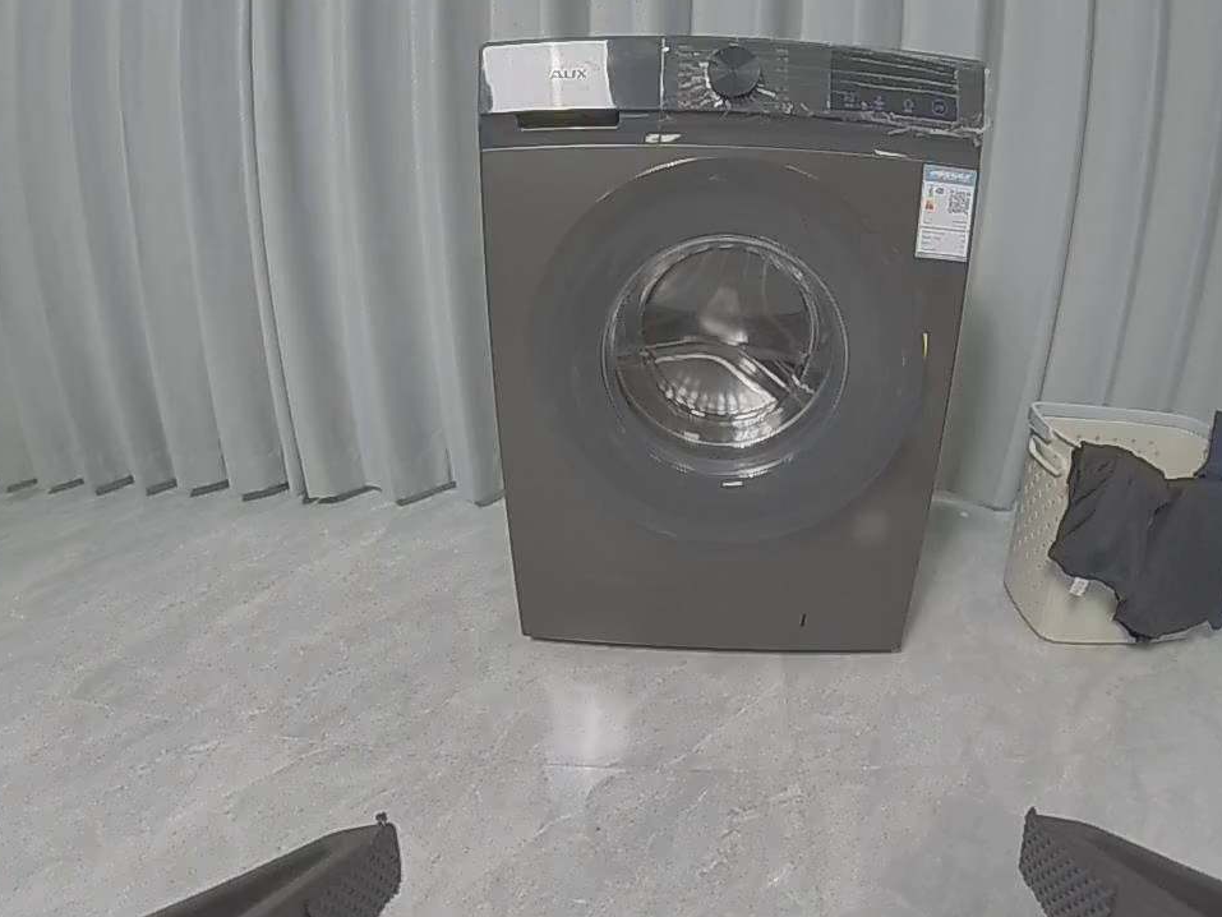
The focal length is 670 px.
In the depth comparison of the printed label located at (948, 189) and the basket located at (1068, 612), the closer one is the printed label.
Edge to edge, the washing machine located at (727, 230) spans 0.586 m.
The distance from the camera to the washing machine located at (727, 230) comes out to 0.748 m.
